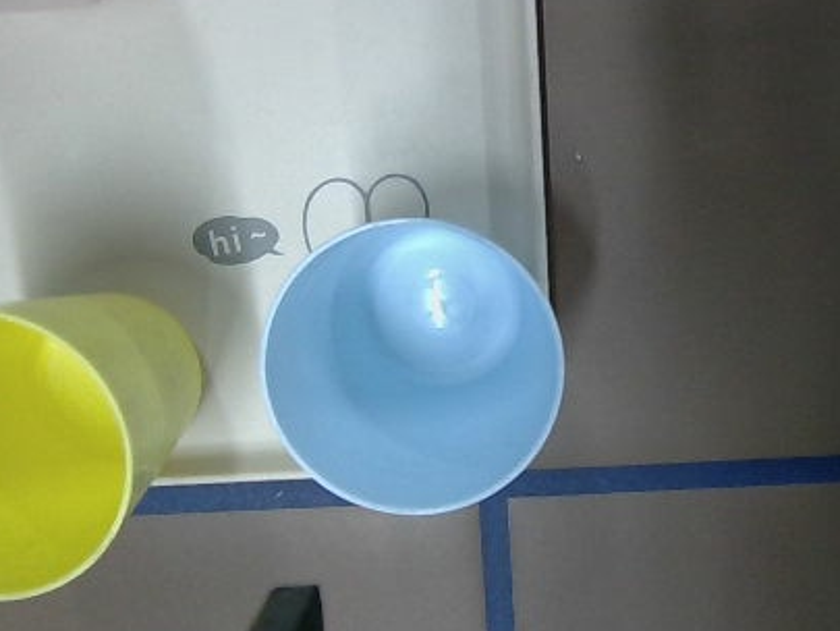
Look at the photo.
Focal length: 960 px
Q1. In a horizontally flipped copy of this photo, which side of the yellow cup near 17,443 would the light blue cup near 417,364 be on: left or right?
[a] left
[b] right
A1. [a]

Q2. Looking at this photo's reflection in a mirror, which side of the picture is the yellow cup near 17,443 on, left or right?
[a] right
[b] left
A2. [a]

